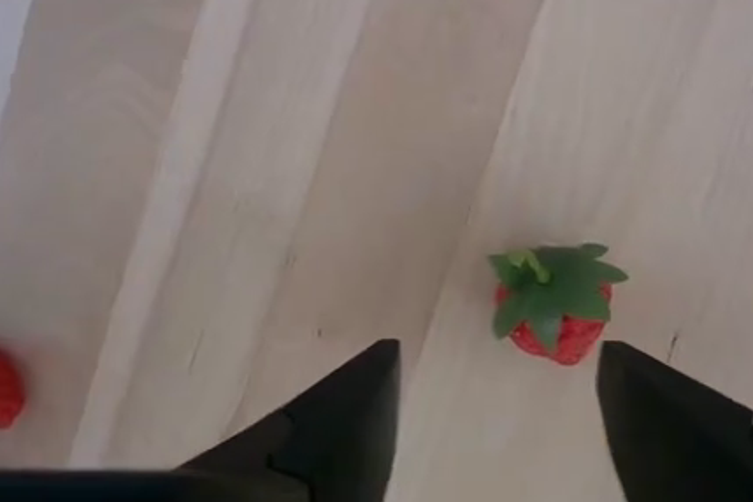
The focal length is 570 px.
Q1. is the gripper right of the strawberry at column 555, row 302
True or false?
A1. false

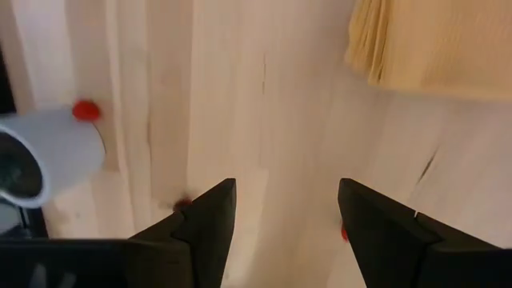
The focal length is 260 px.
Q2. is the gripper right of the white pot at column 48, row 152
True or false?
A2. true

